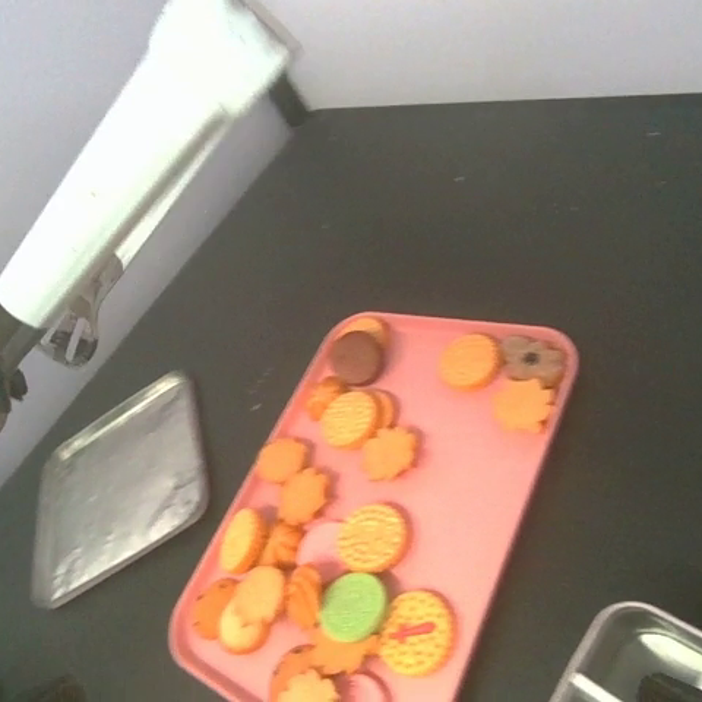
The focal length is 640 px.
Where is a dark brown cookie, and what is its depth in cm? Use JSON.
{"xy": [354, 350], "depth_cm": 50.5}
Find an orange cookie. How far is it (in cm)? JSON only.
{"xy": [471, 359], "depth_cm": 46.1}
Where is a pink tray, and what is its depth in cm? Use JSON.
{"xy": [462, 496], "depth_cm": 41.0}
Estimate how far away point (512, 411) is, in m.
0.416
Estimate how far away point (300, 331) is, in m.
0.600
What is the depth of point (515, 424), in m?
0.409
